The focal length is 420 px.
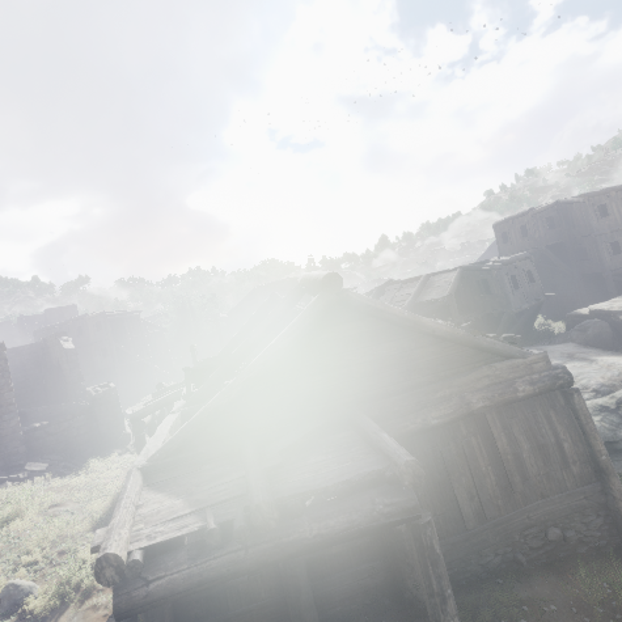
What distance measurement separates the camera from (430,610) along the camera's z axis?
6661 millimetres

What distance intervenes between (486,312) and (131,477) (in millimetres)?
23855

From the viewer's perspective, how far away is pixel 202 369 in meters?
14.0

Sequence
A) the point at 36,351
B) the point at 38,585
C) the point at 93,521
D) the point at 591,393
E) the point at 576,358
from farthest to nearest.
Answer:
1. the point at 36,351
2. the point at 576,358
3. the point at 591,393
4. the point at 93,521
5. the point at 38,585

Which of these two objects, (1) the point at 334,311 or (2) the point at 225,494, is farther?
(1) the point at 334,311

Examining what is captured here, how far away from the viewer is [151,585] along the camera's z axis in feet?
19.2

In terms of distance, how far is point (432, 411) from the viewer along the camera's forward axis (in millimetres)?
9103

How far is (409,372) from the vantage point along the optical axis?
30.2 ft

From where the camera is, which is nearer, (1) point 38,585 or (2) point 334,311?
(2) point 334,311

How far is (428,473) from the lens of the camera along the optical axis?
906cm

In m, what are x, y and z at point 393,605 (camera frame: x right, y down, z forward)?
(1.52, 5.56, 8.51)

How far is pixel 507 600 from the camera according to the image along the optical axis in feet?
27.5

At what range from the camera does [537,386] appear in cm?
952

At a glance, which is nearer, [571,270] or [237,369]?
[237,369]

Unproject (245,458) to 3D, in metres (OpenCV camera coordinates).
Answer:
(-1.20, 2.64, 7.66)

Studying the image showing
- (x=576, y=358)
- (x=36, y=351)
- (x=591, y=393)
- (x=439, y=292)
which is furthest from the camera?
(x=36, y=351)

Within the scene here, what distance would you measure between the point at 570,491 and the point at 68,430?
857 inches

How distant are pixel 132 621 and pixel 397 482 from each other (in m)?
4.19

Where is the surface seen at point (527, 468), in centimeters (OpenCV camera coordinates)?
(448, 326, 939)

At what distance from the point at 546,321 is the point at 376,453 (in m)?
30.8

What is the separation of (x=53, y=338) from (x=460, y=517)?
3129cm

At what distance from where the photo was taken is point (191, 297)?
6480cm

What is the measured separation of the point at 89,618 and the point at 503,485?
918cm
